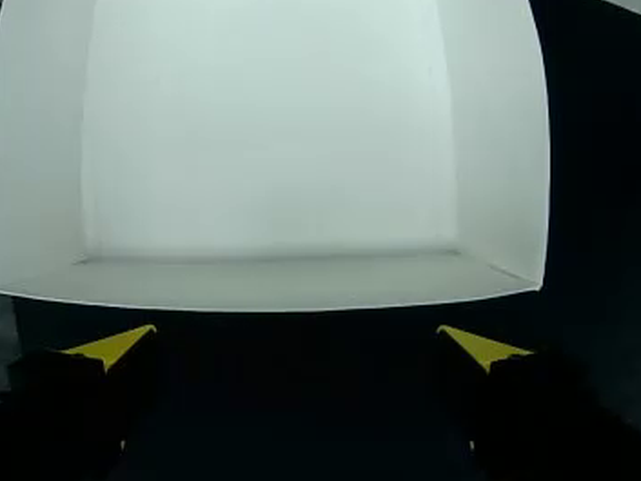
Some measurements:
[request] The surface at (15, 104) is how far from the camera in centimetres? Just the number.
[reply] 21.1
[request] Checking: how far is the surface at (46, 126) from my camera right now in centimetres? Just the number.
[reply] 25.7
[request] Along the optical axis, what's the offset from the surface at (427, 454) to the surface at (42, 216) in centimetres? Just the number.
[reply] -13.2
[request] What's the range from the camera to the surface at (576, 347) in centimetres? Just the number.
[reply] 39.0
